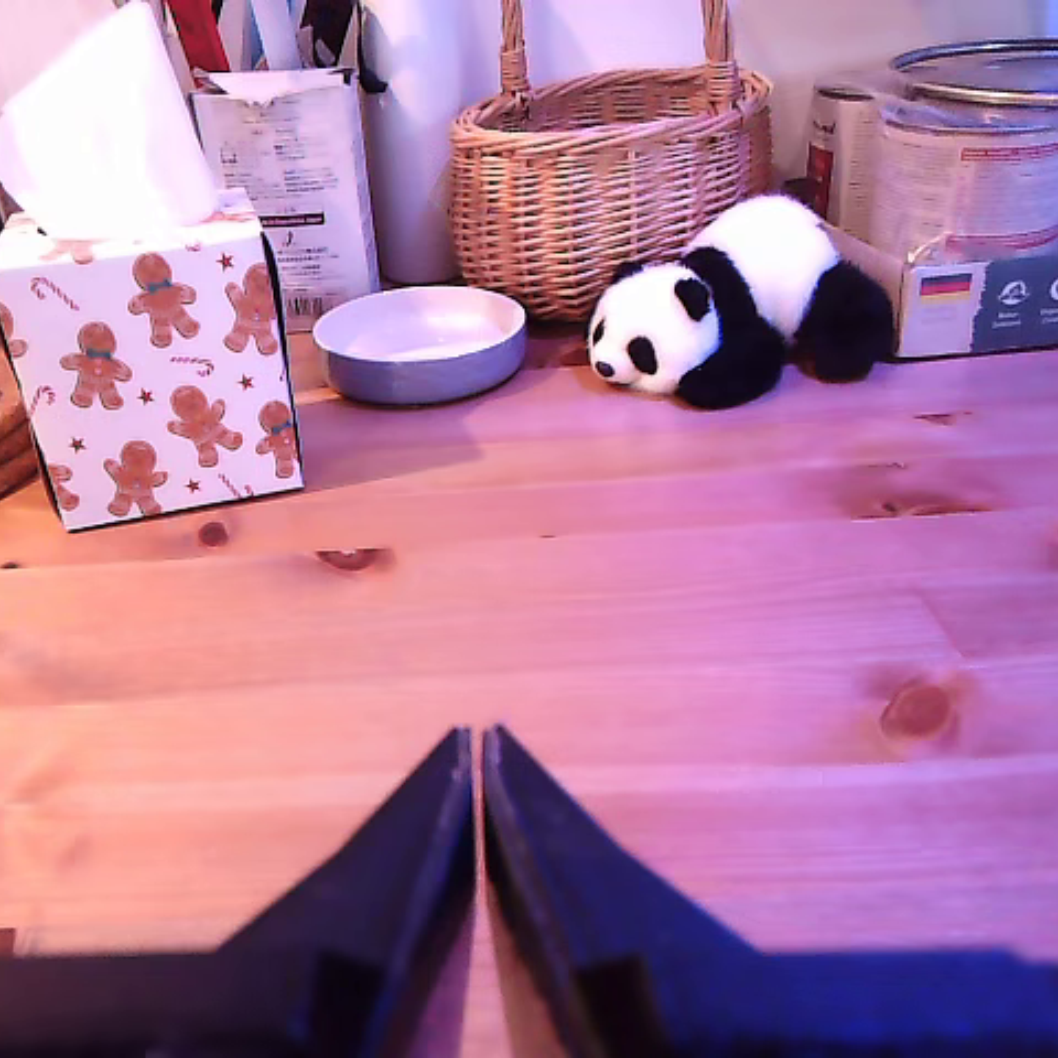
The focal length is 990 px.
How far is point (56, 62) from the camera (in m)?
0.40
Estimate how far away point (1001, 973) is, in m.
0.06
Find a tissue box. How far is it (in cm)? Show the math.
Pixel: (146, 347)
Edges: (123, 240), (173, 509)
Span in pixels = √((173 − 123)² + (509 − 240)²) = 274 px
Actual span ≈ 12.2 cm
Depth = focal length × actual span / span in pixels = 990 × 12.2 / 274 = 44.1 cm
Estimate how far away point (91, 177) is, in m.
0.42
